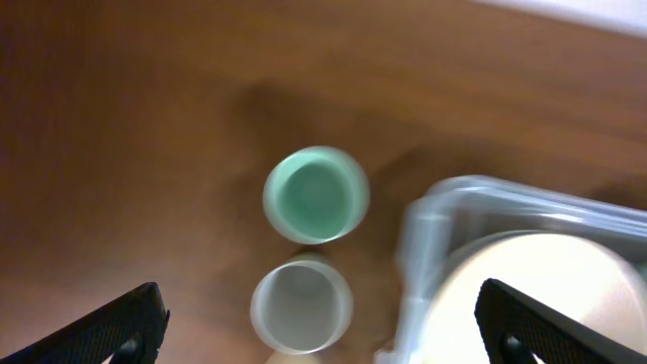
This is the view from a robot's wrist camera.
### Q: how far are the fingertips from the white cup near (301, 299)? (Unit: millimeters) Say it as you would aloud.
Two hundred seventy-three millimetres

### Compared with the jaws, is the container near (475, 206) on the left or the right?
Right

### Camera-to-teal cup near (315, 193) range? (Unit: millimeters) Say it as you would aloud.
Three hundred fifty-one millimetres

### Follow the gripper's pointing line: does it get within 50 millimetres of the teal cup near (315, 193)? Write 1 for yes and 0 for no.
0

